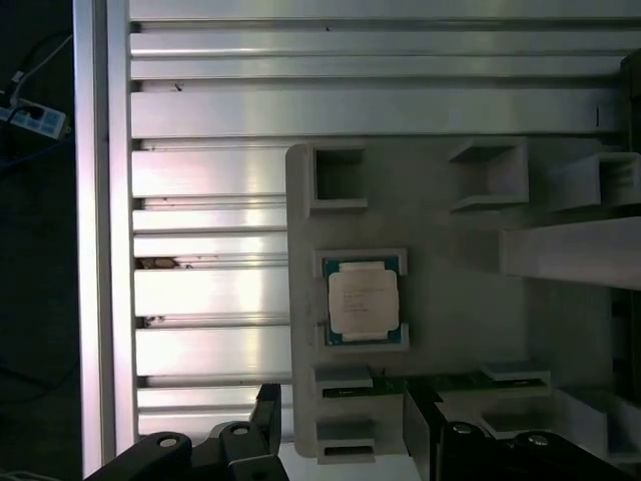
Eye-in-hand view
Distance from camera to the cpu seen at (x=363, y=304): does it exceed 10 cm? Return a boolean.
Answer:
true
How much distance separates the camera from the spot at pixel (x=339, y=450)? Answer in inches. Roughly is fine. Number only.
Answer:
10
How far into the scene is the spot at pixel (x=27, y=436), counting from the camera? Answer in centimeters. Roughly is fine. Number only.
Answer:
107
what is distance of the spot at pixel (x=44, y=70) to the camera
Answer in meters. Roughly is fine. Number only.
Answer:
1.06
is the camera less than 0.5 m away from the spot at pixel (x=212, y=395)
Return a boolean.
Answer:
true
